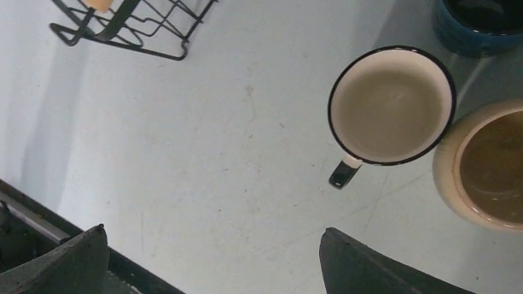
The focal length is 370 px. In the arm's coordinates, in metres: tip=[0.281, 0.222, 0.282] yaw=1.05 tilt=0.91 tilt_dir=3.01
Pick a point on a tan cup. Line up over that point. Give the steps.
Tan cup: pixel (504, 164)
Going straight down, the gripper lands at: (326, 188)
Error right in the picture ≈ 0.154 m
Error up in the picture ≈ 0.026 m
Picture right, in the arm's axes = (cos(yaw), sin(yaw)) = (cos(1.05), sin(1.05)) = (0.498, 0.867)
Picture up, in the arm's axes = (-sin(yaw), cos(yaw)) = (-0.867, 0.498)
Move = error right · picture right + error up · picture up = 0.154 · (0.498, 0.867) + 0.026 · (-0.867, 0.498) = (0.054, 0.146) m
Target = tip + move = (0.281, 0.222) + (0.054, 0.146) = (0.335, 0.368) m
Distance to move = √(0.054² + 0.146²) = 0.156 m
Lined up before moving (within 0.02 m)? 0.156 ≥ 0.02, so no
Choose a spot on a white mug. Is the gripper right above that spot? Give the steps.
White mug: pixel (391, 108)
Going straight down, the gripper lands at: (326, 188)
Error right in the picture ≈ 0.061 m
Error up in the picture ≈ 0.080 m
Picture right, in the arm's axes = (cos(yaw), sin(yaw)) = (cos(1.05), sin(1.05)) = (0.498, 0.867)
Picture up, in the arm's axes = (-sin(yaw), cos(yaw)) = (-0.867, 0.498)
Move = error right · picture right + error up · picture up = 0.061 · (0.498, 0.867) + 0.080 · (-0.867, 0.498) = (-0.039, 0.093) m
Target = tip + move = (0.281, 0.222) + (-0.039, 0.093) = (0.242, 0.315) m
Distance to move = √((-0.039)² + 0.093²) = 0.101 m
Lined up (within 0.02 m)? 0.101 ≥ 0.02, so no
